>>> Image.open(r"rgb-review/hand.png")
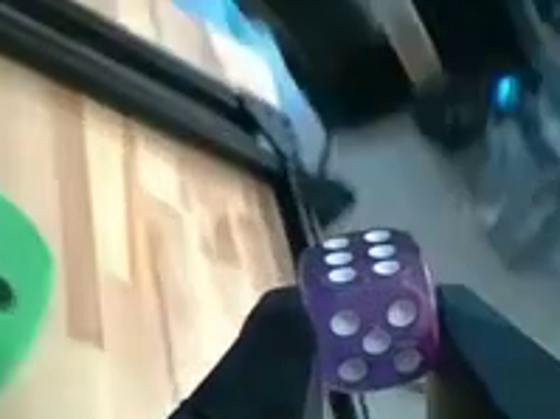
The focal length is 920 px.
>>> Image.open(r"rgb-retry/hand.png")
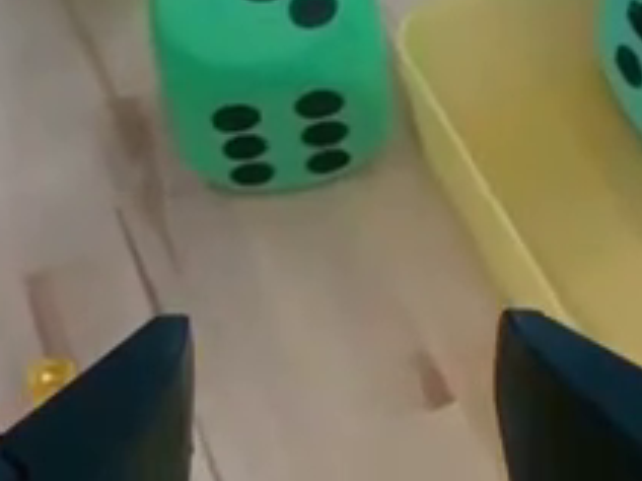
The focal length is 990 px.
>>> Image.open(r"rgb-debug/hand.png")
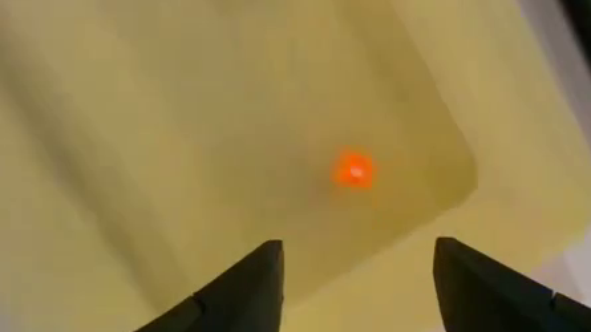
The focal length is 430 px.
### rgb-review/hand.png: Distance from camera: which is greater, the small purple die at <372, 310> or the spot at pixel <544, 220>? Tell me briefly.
The spot at pixel <544, 220>, by depth.

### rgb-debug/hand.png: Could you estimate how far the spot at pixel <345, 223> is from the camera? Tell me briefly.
Approximately 0.7 feet.

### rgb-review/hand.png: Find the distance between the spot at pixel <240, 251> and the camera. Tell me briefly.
Approximately 2.2 feet.

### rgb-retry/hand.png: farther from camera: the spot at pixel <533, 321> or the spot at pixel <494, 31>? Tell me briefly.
That would be the spot at pixel <494, 31>.

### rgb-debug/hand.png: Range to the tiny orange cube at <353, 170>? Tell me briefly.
Roughly 0.7 feet from the viewpoint.

